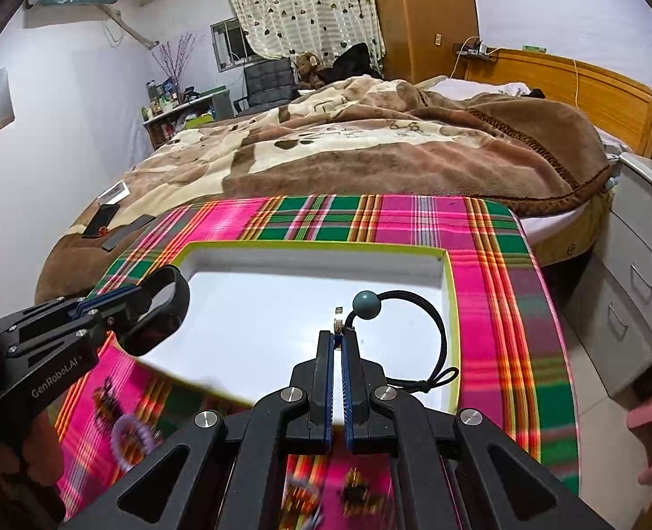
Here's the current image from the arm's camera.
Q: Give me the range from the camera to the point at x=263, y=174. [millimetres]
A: 646 mm
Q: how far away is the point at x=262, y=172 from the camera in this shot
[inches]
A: 26.0 in
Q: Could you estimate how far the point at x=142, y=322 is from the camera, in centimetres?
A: 13.3 cm
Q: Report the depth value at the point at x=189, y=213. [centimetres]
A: 43.6 cm
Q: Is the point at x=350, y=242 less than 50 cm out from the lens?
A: yes
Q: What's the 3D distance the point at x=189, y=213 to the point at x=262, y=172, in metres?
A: 0.278 m
